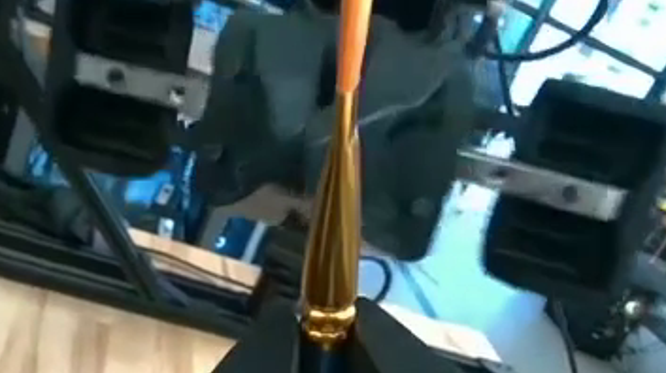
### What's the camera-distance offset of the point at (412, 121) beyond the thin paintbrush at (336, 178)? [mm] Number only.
73

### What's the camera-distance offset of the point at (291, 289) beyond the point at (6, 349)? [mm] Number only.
165

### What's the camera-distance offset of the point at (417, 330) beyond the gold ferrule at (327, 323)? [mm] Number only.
776

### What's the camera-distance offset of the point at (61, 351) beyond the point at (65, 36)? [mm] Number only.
340

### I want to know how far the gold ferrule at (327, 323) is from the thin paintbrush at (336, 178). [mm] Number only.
23

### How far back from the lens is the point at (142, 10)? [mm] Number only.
192

